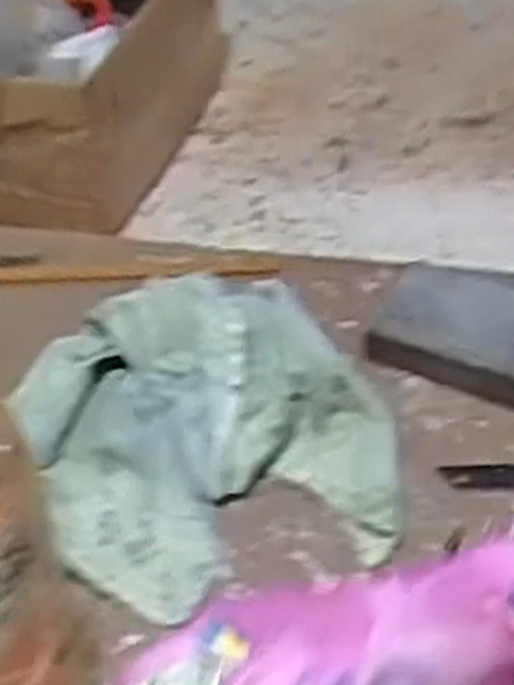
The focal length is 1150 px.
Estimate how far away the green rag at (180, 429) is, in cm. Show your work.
Edge pixels: (50, 519), (388, 406)
True size ≈ 17.9 cm
Apparent size = √((388 - 50)² + (519 - 406)²) = 356 px
Depth = focal length × true size / apparent size = 1150 × 17.9 / 356 = 57.8 cm
